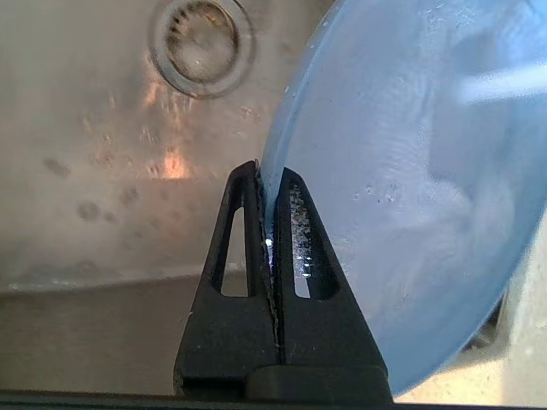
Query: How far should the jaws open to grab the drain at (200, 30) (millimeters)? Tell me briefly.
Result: 115 mm or so.
